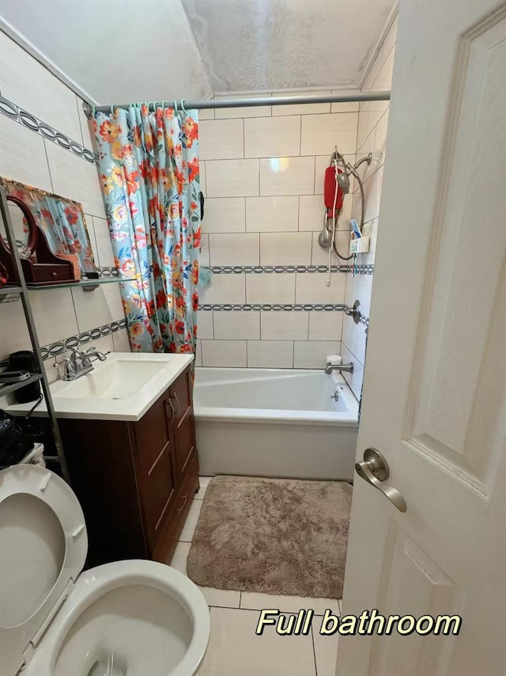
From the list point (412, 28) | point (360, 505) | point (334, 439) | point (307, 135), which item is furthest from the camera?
point (307, 135)

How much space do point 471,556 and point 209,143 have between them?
101 inches

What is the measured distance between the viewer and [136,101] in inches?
63.9

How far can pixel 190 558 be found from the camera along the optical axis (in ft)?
4.50

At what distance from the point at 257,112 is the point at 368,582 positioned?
8.55 feet

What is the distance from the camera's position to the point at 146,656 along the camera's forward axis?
0.84 meters

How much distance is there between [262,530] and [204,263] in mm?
1915

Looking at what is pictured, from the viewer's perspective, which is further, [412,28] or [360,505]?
[360,505]

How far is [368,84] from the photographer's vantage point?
5.93 feet

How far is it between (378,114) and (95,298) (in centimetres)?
189

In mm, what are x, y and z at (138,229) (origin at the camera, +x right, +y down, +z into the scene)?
(-632, -597, 1552)

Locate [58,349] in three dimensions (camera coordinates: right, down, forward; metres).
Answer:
(-0.88, 0.05, 1.27)

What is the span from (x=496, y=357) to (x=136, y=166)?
1.74 metres

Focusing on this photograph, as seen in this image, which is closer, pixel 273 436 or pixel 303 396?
pixel 273 436

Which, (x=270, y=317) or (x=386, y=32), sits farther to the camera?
(x=270, y=317)

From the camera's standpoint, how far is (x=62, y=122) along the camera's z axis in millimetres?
1277

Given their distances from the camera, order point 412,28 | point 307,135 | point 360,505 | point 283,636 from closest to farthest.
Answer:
point 412,28 < point 360,505 < point 283,636 < point 307,135

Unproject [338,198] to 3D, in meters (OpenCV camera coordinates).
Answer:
(0.63, -1.02, 2.05)

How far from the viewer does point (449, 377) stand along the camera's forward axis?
436 mm

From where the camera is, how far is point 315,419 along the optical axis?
1670 mm

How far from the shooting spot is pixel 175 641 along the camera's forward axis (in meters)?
0.84

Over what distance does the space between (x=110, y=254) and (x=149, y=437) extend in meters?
1.09

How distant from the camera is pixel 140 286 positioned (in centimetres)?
162
